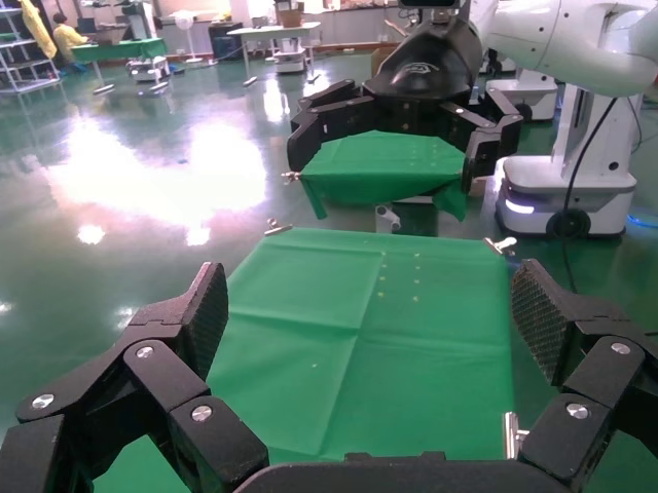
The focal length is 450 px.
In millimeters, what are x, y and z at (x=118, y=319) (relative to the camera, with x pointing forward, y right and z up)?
(1974, -920, -323)

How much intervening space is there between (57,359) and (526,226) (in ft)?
7.244

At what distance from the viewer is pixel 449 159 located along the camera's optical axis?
1565 millimetres

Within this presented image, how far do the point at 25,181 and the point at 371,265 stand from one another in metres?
3.280

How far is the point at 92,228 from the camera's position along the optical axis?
8.796 ft

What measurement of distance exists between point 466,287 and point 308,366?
38.7cm

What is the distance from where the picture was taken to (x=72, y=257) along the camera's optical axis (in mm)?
2412

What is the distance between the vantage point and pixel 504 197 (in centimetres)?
232.1

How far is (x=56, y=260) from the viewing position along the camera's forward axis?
239.1cm

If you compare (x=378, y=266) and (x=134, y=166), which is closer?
(x=378, y=266)

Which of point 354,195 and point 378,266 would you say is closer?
point 378,266

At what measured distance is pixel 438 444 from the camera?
613 millimetres

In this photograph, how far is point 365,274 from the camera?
96.9 cm

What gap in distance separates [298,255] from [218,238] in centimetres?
160.5

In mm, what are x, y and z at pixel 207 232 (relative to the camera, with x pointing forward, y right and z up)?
(2600, -700, 79)

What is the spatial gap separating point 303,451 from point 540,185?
6.290ft

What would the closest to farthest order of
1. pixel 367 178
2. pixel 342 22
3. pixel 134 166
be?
pixel 367 178, pixel 134 166, pixel 342 22

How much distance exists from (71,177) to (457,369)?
342.8 cm

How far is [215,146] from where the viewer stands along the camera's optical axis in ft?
12.544

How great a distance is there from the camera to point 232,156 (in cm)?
360.5

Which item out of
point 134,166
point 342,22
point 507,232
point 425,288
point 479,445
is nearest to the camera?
point 479,445

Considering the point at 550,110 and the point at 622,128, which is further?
the point at 550,110

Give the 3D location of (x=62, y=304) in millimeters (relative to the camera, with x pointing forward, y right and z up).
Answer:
(2077, -1228, -269)
